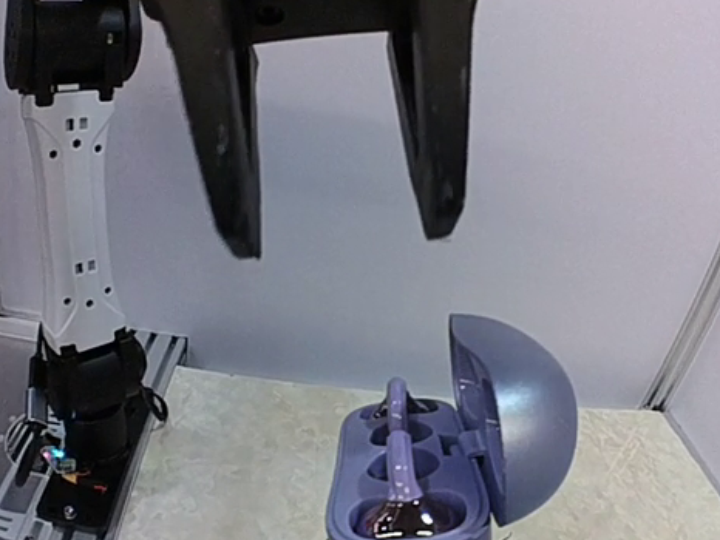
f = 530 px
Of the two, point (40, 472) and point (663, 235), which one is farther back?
Point (663, 235)
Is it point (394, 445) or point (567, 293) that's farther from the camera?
Point (567, 293)
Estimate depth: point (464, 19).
3.1 inches
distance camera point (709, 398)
25.3 inches
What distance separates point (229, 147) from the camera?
3.1 inches
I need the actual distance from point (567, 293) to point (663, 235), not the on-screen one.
6.3 inches
